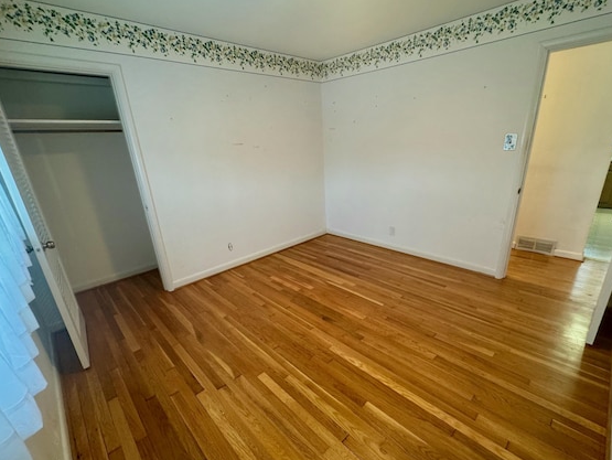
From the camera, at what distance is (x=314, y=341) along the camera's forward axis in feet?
6.82

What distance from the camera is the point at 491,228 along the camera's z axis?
9.19ft

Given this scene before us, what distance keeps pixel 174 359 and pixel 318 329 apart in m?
1.09

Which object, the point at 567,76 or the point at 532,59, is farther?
the point at 567,76

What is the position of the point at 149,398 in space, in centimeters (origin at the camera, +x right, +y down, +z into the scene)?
(-98, 106, 170)

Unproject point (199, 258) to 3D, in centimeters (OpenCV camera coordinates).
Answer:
(-123, 34, 322)

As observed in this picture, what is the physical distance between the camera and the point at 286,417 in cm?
151

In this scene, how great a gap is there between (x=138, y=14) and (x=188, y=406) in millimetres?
2924

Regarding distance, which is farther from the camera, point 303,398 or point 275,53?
point 275,53

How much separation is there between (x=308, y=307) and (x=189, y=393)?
1.16m

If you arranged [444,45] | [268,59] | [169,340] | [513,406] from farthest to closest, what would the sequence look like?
[268,59], [444,45], [169,340], [513,406]

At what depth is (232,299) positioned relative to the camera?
277cm

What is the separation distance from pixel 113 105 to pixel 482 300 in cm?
435

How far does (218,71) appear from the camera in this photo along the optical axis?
301 cm

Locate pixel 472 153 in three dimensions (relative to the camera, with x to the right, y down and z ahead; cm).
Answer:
(172, -78, 279)

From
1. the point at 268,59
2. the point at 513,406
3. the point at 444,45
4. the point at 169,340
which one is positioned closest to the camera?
the point at 513,406

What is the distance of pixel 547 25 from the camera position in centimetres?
219

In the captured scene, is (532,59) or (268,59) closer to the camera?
(532,59)

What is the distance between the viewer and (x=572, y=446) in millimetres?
1229

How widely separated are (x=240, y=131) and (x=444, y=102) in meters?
2.26

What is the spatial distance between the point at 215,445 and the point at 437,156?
3.21m

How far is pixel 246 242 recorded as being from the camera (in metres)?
3.62

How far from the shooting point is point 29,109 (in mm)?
2803
